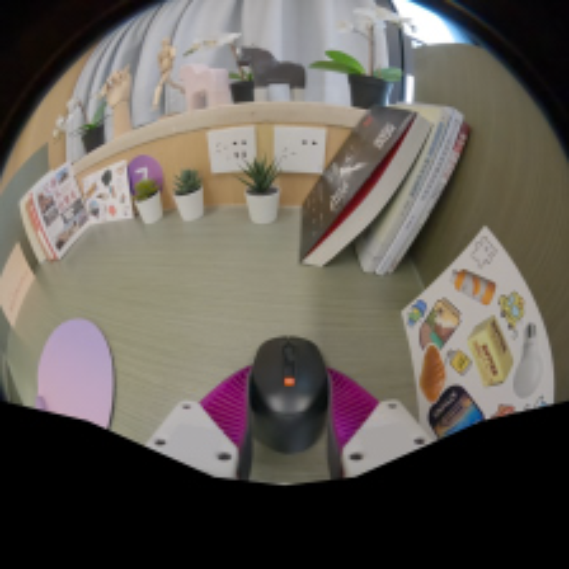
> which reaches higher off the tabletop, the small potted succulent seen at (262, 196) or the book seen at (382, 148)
book
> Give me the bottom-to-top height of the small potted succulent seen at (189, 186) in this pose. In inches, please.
3.6
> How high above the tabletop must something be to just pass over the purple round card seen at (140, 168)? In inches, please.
5.4
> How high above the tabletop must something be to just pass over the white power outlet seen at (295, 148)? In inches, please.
6.1
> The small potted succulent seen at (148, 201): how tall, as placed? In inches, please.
3.4
